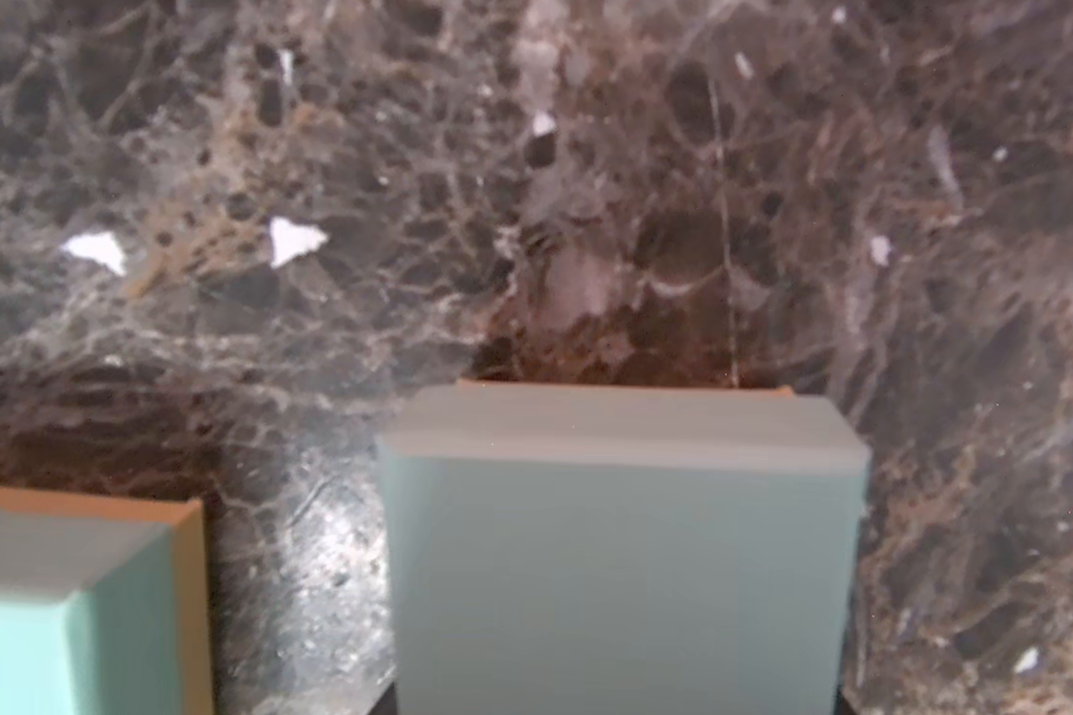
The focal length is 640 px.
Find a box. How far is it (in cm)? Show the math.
Position in the image: (631, 714)
Opposite edges: (395, 635), (841, 635)
Span in the image = 841 - 395 = 446 px
True span: about 4.9 cm
Distance from the camera = focal length * true span / span in the image = 640 * 4.9 / 446 = 7.0 cm
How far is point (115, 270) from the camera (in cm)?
9.3
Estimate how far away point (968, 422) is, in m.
0.10
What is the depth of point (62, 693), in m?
0.07
